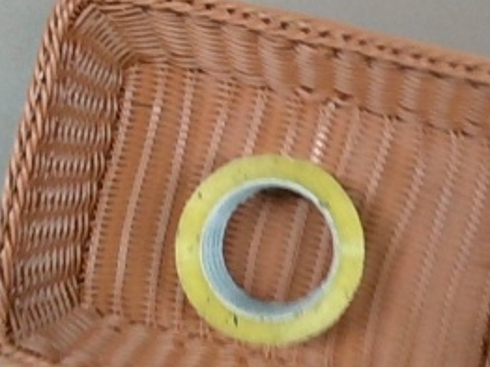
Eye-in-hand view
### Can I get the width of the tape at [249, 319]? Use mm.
roughly 112mm

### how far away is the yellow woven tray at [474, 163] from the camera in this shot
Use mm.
475mm.

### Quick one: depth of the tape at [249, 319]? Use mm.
The tape at [249, 319] sits about 437mm away.

